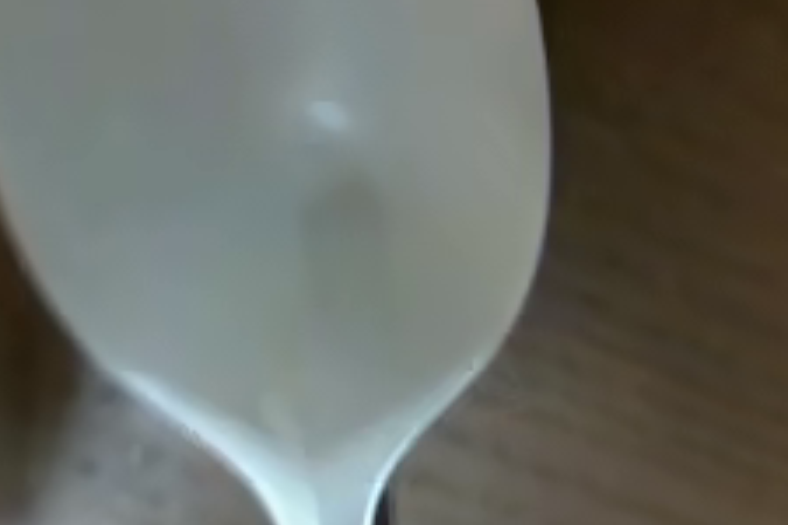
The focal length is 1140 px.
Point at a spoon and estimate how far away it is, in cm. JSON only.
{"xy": [260, 99], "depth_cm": 8.4}
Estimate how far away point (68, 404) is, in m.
0.099
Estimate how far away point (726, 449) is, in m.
0.103
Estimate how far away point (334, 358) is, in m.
0.096
